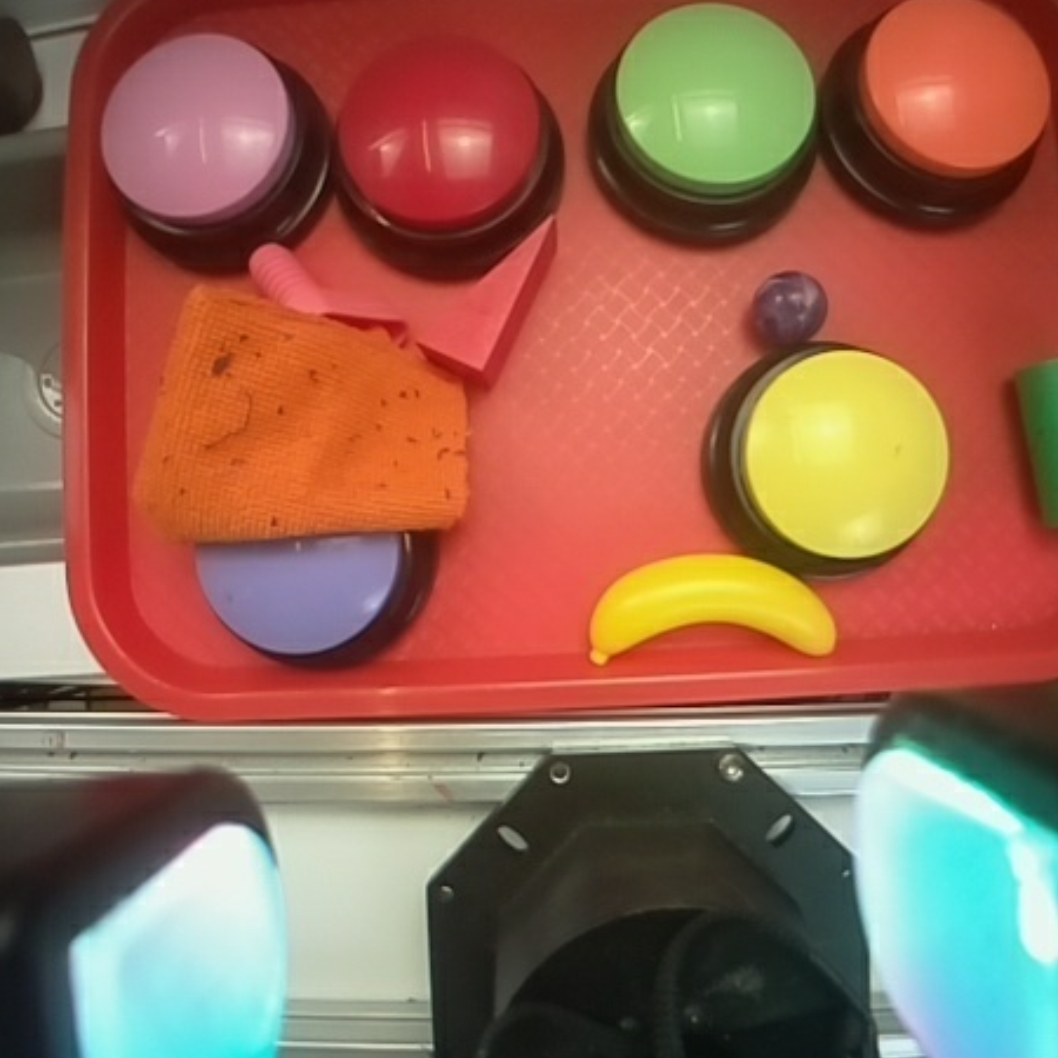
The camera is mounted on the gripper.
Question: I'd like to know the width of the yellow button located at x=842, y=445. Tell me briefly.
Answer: The yellow button located at x=842, y=445: about 7.1 cm.

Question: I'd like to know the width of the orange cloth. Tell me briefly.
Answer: The orange cloth: about 6.7 cm.

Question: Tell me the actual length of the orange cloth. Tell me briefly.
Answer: About 9.7 cm, I think.

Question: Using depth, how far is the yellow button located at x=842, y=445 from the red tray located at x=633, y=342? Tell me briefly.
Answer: It's about 8.8 cm.

